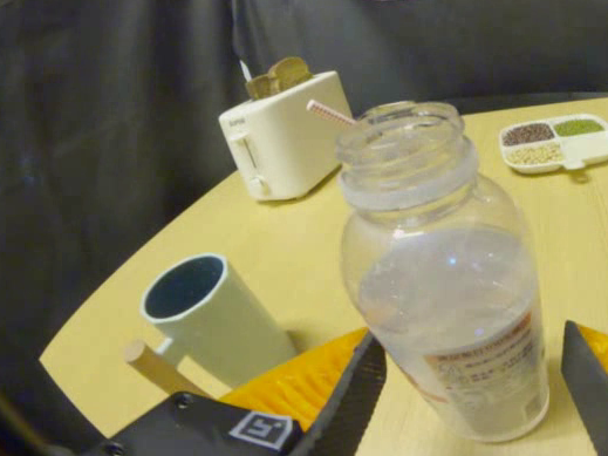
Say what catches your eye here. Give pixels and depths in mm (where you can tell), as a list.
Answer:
- pale cylindrical cup (211,314): 221 mm
- cream toaster (281,138): 538 mm
- bottle (441,261): 91 mm
- wooden stick (152,367)

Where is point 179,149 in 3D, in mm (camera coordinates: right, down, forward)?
(-373, -228, 1045)

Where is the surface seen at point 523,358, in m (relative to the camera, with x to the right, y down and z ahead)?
(0.065, 0.052, 0.104)

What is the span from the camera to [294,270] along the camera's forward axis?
0.404 metres

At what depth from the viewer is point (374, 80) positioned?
2.961ft

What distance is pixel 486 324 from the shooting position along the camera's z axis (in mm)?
93

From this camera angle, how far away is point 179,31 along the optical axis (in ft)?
3.101

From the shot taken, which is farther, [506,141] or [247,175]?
[247,175]

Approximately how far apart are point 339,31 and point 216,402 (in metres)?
1.012

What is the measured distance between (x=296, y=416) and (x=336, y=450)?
0.015 metres

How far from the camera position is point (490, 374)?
4.12 inches

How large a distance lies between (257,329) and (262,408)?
0.146m

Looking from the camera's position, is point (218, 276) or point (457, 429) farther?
point (218, 276)

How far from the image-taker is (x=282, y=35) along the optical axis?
100.7 cm

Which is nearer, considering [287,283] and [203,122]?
[287,283]

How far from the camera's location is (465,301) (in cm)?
9.1

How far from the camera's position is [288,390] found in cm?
11.3

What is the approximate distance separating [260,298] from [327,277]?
0.075 metres
